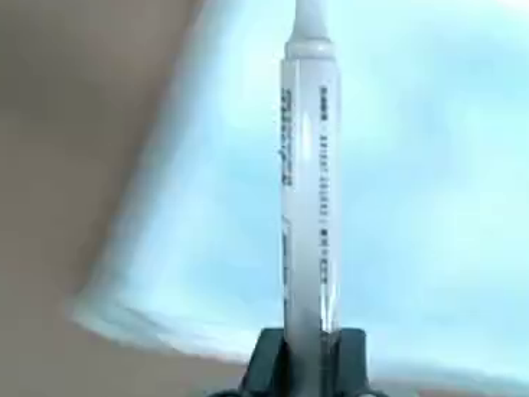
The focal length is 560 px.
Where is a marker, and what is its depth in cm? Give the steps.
Pixel: (307, 197)
Opposite edges: (281, 216), (338, 216)
Size in the image = 338 - 281 = 57 px
Real size ≈ 1.4 cm
Depth = focal length × real size / size in the image = 560 × 1.4 / 57 = 13.8 cm
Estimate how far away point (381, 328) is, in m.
0.411
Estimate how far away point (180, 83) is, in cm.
28.1
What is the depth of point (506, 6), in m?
0.302
